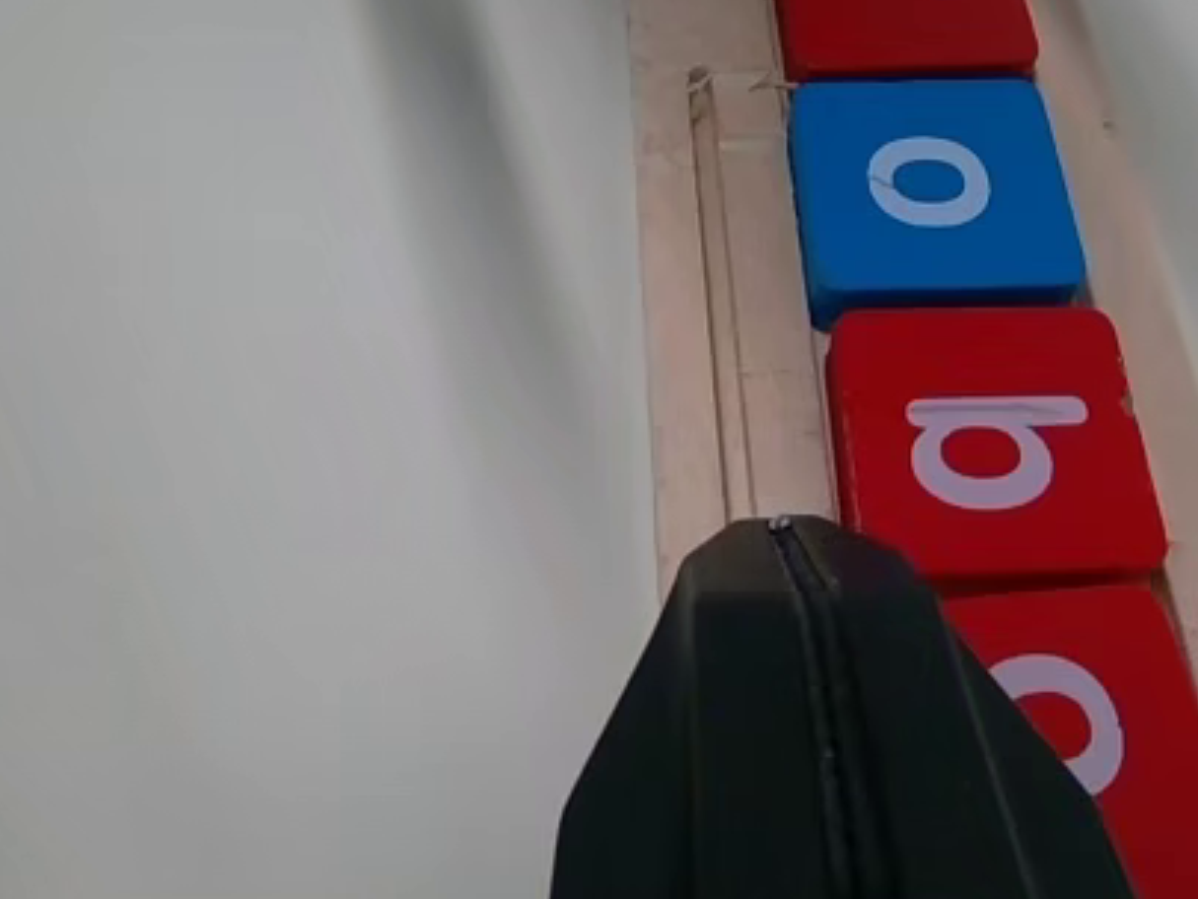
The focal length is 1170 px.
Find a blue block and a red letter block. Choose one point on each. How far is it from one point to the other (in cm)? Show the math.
Blue block: at (930, 181), depth ≈ 13.6 cm
Red letter block: at (1087, 657), depth ≈ 11.1 cm
Gap in the image plane ≈ 5.2 cm
Depth gap = 13.6 - 11.1 = 2.5 cm
Distance = √(gap in the image plane² + depth gap²) = √(5.2² + 2.5²) = 5.8 cm
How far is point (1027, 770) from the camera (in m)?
0.07
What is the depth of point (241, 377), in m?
0.14
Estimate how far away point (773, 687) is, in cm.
7.0
